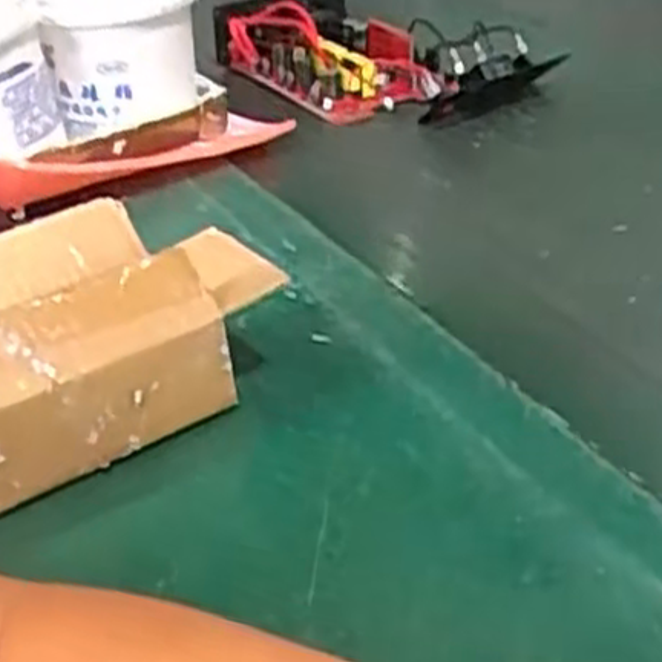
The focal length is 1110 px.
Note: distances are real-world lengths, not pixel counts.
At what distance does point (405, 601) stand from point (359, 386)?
146mm

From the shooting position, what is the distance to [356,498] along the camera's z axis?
1.607 ft

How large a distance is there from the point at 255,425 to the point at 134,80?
350 mm

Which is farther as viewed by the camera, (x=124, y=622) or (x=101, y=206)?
(x=101, y=206)

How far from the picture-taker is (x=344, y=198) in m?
0.899

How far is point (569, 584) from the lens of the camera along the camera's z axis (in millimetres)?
425

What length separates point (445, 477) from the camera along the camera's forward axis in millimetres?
502

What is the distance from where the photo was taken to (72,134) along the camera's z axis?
0.809 m

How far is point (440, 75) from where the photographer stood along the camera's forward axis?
95.9cm

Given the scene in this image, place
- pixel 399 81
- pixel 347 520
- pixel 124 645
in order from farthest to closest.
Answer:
pixel 399 81, pixel 347 520, pixel 124 645

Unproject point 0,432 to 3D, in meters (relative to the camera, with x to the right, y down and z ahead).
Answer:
(-0.141, 0.044, 0.476)

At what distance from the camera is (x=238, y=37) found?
40.31 inches

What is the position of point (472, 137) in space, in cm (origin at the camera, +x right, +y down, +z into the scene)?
(11.2, -15.2, 87.7)

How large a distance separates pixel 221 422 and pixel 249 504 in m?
0.064

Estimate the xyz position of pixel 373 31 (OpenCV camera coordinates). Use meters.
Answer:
(0.038, -0.270, 1.011)

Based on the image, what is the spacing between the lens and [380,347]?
593 millimetres

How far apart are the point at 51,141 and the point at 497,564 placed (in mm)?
490

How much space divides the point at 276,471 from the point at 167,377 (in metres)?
0.066

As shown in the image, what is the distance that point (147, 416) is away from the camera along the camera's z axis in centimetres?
52.0

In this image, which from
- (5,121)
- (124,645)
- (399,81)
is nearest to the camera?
(124,645)

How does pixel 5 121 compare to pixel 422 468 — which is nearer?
pixel 422 468

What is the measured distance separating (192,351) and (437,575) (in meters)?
0.159

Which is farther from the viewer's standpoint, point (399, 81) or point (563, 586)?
point (399, 81)
